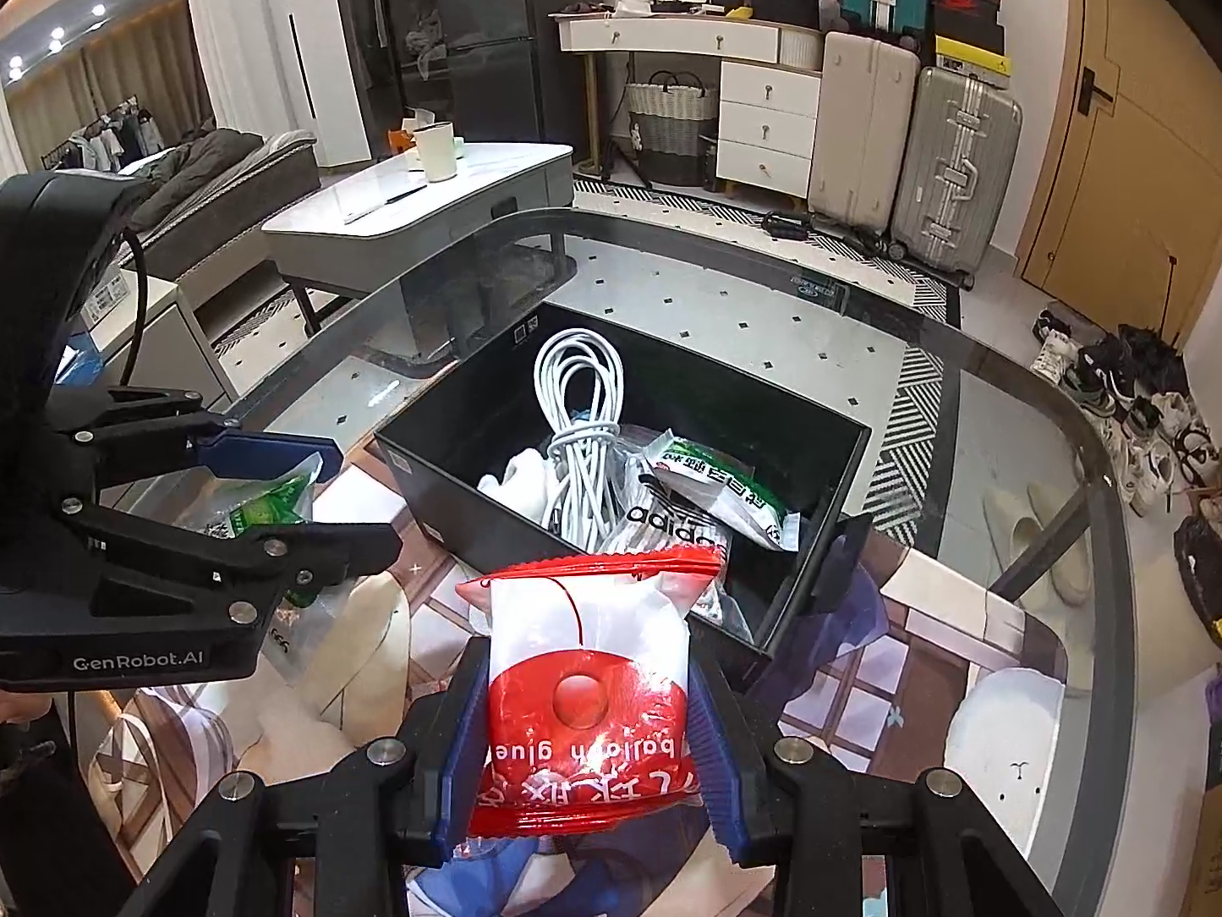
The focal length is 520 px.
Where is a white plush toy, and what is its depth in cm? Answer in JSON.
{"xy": [1002, 732], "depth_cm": 17.9}
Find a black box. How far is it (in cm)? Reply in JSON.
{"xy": [457, 434], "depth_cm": 24.6}
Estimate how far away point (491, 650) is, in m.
0.11
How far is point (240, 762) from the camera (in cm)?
18.9
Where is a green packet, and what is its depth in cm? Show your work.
Location: (701, 476)
Edges: (710, 515), (739, 471)
Size in the image = sqrt((739 - 710)^2 + (515 - 471)^2) = 53 px
True size ≈ 2.2 cm
Depth = focal length * true size / size in the image = 520 * 2.2 / 53 = 21.6 cm
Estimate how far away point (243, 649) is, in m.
0.10
